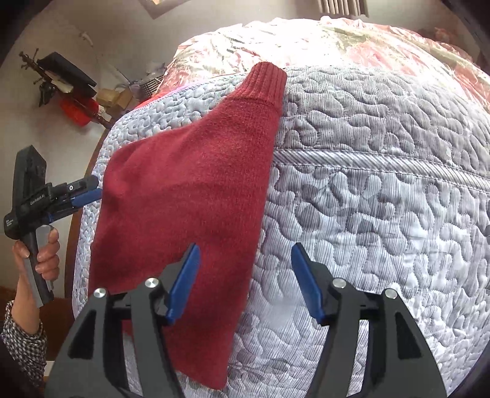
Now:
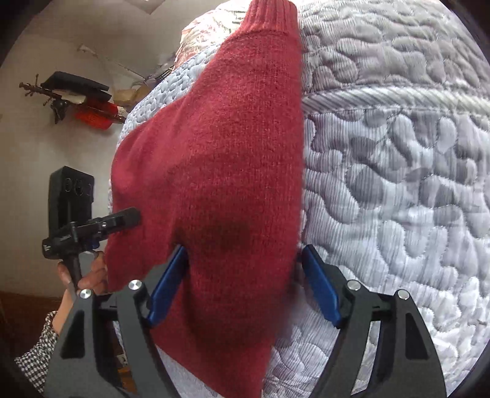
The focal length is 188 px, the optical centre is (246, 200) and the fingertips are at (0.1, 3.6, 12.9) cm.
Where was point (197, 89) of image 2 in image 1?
[201, 131]
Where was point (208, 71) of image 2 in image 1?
[211, 119]
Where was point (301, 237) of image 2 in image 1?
[260, 248]
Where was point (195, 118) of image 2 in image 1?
[198, 154]
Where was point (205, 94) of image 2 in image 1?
[207, 137]
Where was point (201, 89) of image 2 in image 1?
[204, 132]
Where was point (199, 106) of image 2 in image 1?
[201, 145]
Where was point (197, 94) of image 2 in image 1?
[201, 135]
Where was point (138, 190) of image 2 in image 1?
[134, 199]
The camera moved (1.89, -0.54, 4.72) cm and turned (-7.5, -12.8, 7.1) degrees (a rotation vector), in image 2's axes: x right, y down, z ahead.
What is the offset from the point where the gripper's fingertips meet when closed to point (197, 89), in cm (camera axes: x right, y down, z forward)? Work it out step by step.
Match in image 1: (201, 131)
Lens distortion: large, but it mostly cancels out here
Without the rotation = (201, 131) rotated by (7.5, 12.8, -7.1) degrees = (233, 108)
Shift in x = 233 − 197 = 36 px
Pixels from centre = 233 − 246 = -13 px
Depth = (focal length × move right − pixels from centre × move ahead) ÷ shift = (188 × 1.89 − (-13) × 4.72) ÷ 36 = (355.32 − (-61.36)) ÷ 36 = 416.68 ÷ 36 = 11.6 cm
Right of the camera ≈ -3.5 cm
Down from the camera ≈ -8.1 cm
Offset = (right, down, depth) − fingertips = (-3.5, -8.1, 11.6) − (0.1, 3.6, 12.9) = (-3.6, -11.7, -1.3) cm
Would the fingertips close on that exact spot? no
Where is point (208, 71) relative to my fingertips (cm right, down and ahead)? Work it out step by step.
Match in image 1: (211, 119)
Lens distortion: too large to triangulate
Estimated depth ≈ 10.9 cm
Right of the camera ≈ -2.7 cm
Down from the camera ≈ -9.2 cm
Offset = (right, down, depth) − fingertips = (-2.7, -9.2, 10.9) − (0.1, 3.6, 12.9) = (-2.8, -12.8, -2.0) cm
Would the fingertips close on that exact spot? no
